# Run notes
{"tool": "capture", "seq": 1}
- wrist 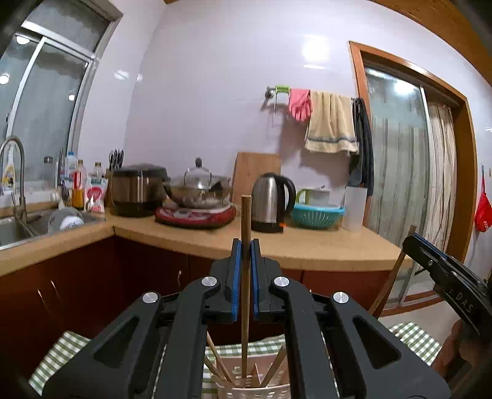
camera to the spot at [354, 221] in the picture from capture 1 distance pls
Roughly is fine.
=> 79 cm
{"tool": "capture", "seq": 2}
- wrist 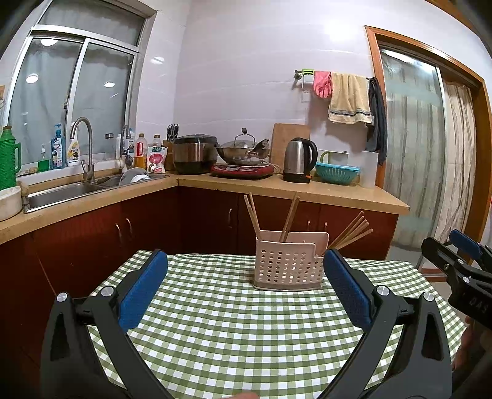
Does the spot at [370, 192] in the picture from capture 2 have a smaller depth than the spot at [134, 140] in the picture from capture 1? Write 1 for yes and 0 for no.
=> 1
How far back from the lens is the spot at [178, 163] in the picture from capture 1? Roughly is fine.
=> 116 cm
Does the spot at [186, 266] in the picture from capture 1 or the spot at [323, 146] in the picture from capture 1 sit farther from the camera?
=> the spot at [323, 146] in the picture from capture 1
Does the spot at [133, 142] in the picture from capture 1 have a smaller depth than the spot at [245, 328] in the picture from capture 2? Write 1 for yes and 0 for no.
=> 0
